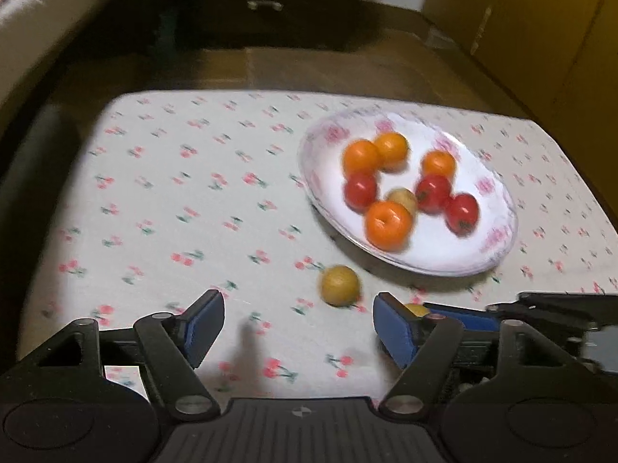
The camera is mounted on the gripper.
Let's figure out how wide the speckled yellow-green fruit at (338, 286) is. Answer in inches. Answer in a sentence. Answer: The speckled yellow-green fruit at (338, 286) measures 1.0 inches across.
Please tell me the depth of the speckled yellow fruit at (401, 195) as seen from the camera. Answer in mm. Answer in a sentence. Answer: The distance between the lens and the speckled yellow fruit at (401, 195) is 252 millimeters.
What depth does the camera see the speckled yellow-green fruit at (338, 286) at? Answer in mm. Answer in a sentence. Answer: From the viewpoint of this photo, the speckled yellow-green fruit at (338, 286) is 212 millimeters away.
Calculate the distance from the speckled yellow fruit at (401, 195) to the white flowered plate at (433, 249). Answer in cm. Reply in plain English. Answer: Straight-line distance, the speckled yellow fruit at (401, 195) to the white flowered plate at (433, 249): 4.9 centimeters.
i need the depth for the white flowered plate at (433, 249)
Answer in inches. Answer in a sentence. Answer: Looking through the camera, the white flowered plate at (433, 249) is about 10.1 inches away.
